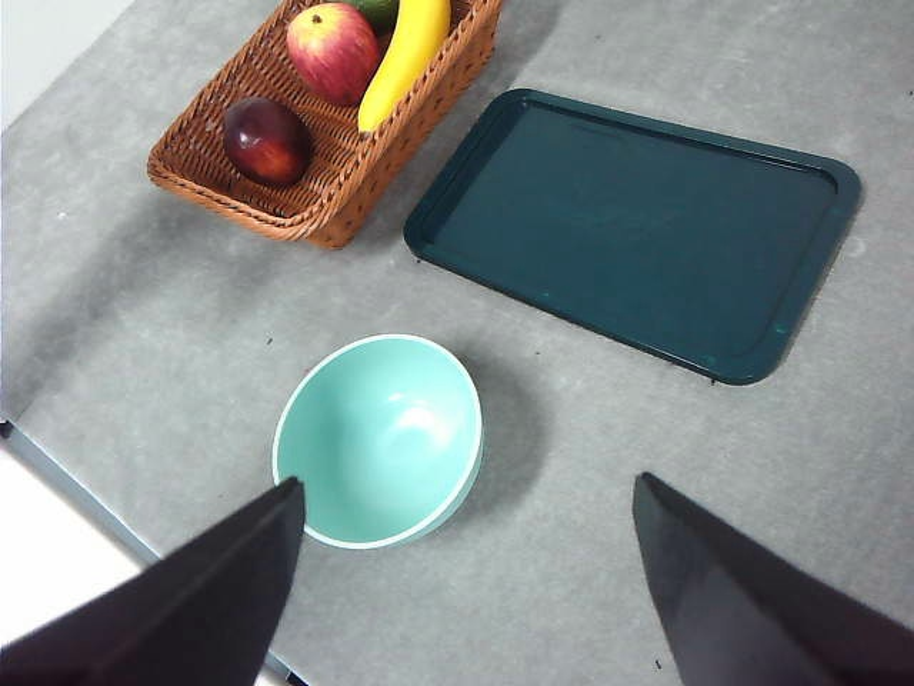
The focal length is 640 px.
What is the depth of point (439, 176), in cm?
48.7
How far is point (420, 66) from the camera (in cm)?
48.7
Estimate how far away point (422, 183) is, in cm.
49.7
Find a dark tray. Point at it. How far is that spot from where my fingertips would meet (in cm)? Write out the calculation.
Where the fingertips would meet: at (473, 495), depth ≈ 12.3 cm
Dark tray: at (680, 242), depth ≈ 40.7 cm
Forward = object depth − fingertip depth = 40.7 − 12.3 = 28.4 cm
Right of the fingertips ≈ 13.3 cm
Down from the fingertips ≈ -9.2 cm
Distance = √(forward² + right² + down²) = √(28.4² + 13.3² + (-9.2)²) = 32.7 cm
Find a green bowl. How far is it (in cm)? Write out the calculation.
Pixel: (379, 432)
Edges: (377, 336), (377, 546)
Apparent size = 546 − 336 = 210 px
Physical size ≈ 12.2 cm
Distance = focal length × physical size ÷ apparent size = 640 × 12.2 ÷ 210 = 37.2 cm
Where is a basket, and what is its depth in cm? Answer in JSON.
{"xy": [324, 207], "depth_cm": 42.6}
